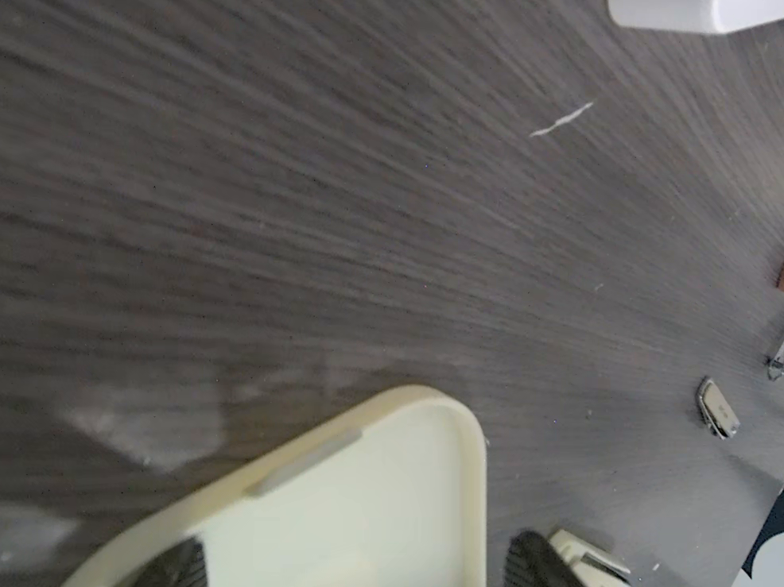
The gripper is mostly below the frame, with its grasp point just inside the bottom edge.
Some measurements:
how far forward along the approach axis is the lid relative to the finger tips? 0.018 m
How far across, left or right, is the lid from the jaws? 0.001 m to the left
